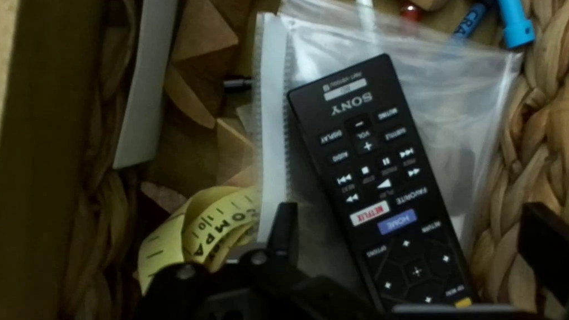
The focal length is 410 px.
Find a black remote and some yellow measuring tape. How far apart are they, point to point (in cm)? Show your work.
Black remote: pixel (350, 108), depth ≈ 15.8 cm
Yellow measuring tape: pixel (208, 226), depth ≈ 14.4 cm
Gap across the image ≈ 6.6 cm
Depth gap = 15.8 − 14.4 = 1.4 cm
Distance = √(gap across the image² + depth gap²) = √(6.6² + 1.4²) = 6.7 cm
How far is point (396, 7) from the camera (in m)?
0.202
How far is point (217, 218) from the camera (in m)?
0.146
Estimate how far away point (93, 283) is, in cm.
13.9
